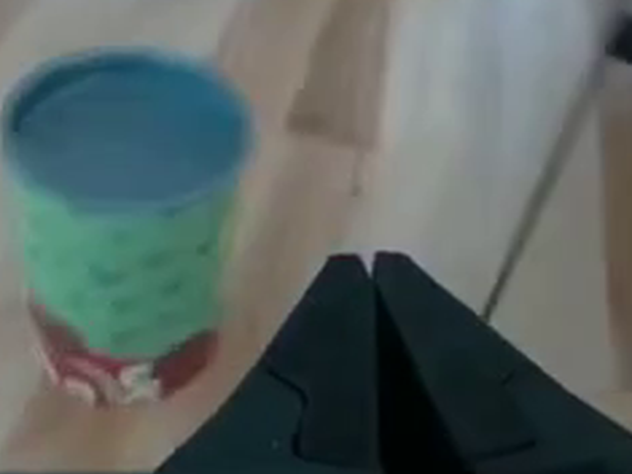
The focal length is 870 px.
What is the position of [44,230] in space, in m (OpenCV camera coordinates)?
(-0.067, -0.002, 0.213)

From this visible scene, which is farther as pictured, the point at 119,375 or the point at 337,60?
the point at 337,60

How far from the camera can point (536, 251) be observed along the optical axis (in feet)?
1.088

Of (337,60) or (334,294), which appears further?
(337,60)

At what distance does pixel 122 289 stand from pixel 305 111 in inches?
6.45

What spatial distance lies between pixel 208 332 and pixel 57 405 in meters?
0.049

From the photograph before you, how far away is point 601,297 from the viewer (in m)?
0.321

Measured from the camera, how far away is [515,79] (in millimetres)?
403

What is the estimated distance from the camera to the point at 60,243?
0.214m

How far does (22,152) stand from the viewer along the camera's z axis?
211 mm

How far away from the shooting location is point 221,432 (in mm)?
64

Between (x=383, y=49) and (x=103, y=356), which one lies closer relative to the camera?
(x=103, y=356)

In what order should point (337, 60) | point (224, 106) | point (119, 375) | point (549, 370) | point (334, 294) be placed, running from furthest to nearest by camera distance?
point (337, 60)
point (549, 370)
point (119, 375)
point (224, 106)
point (334, 294)

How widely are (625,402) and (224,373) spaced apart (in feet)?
0.421

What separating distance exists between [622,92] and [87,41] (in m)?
0.246

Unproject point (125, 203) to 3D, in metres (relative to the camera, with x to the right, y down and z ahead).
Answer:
(-0.045, -0.008, 0.207)

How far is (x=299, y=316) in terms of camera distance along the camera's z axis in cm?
8.6

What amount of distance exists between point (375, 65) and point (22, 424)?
0.222 m

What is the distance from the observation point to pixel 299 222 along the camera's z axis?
0.323 metres

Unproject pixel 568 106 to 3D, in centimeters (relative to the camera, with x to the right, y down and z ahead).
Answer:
(11.3, -5.9, 39.5)

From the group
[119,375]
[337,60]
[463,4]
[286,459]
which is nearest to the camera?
[286,459]

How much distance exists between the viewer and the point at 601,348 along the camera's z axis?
0.305m

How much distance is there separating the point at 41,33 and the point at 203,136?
19.1cm
